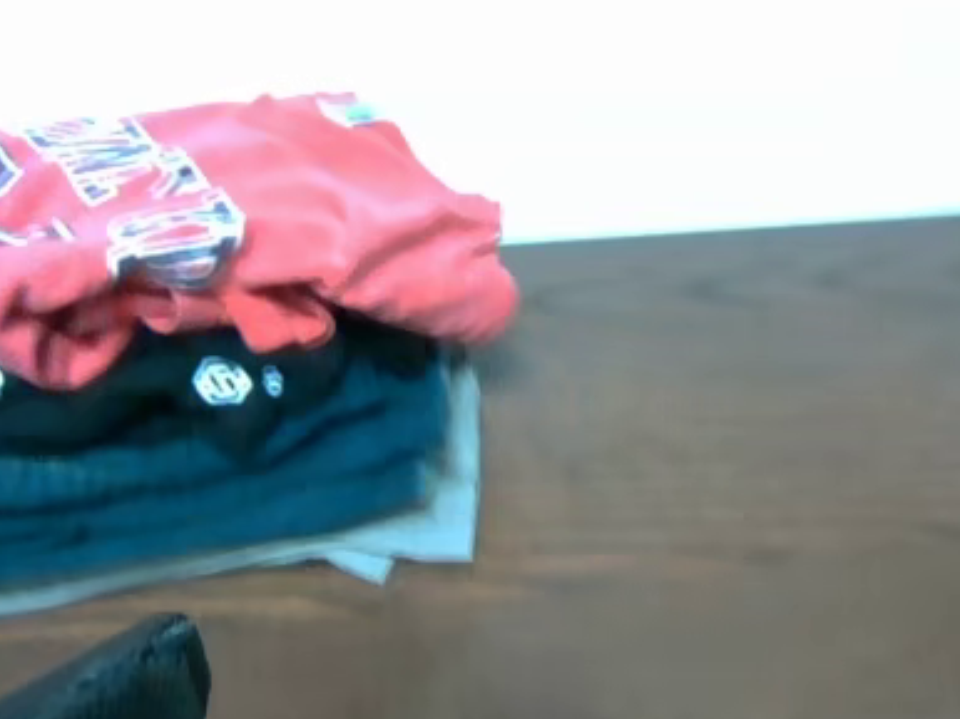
lateral gap from the gripper to the blue garment seen at <13, 496>	Left: 8.0 inches
remaining gripper advance to the blue garment seen at <13, 496>	6.3 inches
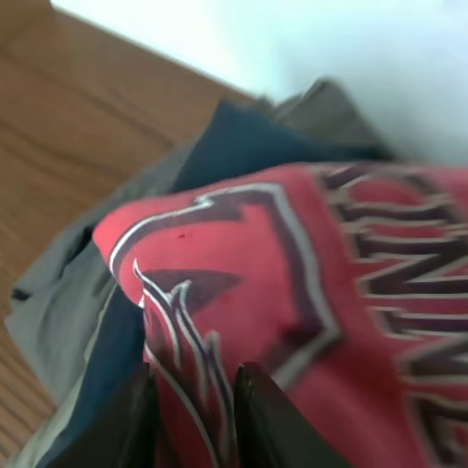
lateral gap from the gripper to the printed red shirt seen at <363, 299>	Right: 2.1 inches
remaining gripper advance to the printed red shirt seen at <363, 299>	1.5 inches
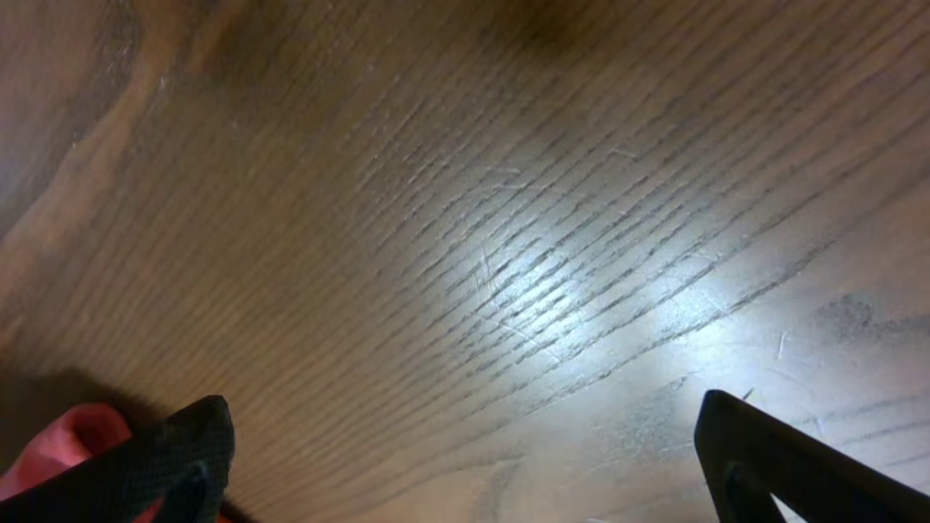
lateral gap from the gripper to the shirt seen at <60, 435>	Left: 6.9 inches
remaining gripper advance to the shirt seen at <60, 435>	3.2 inches
